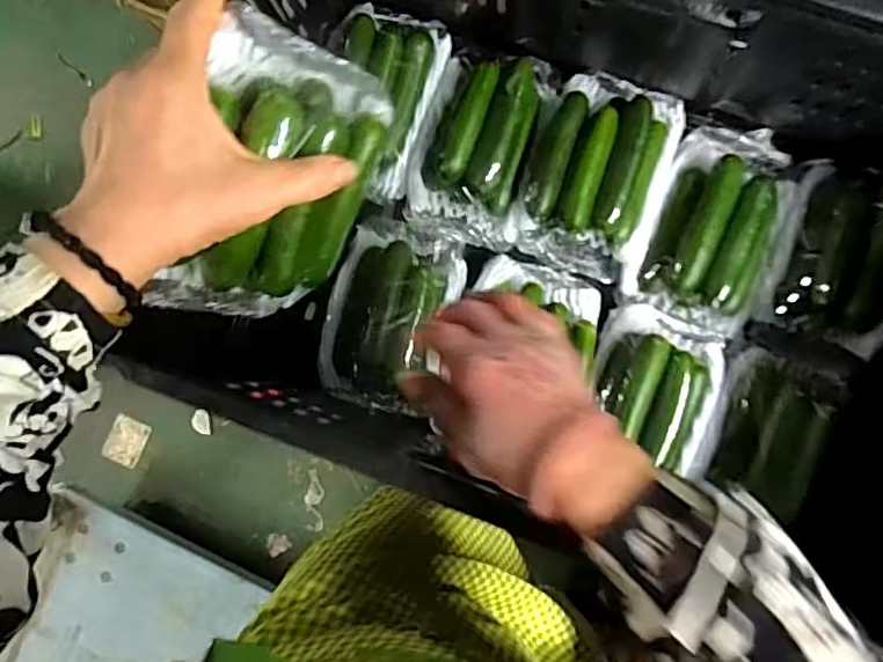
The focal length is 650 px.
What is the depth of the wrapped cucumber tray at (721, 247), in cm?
57.0
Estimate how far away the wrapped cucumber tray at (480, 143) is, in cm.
60.1
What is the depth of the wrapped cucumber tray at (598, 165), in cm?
58.7
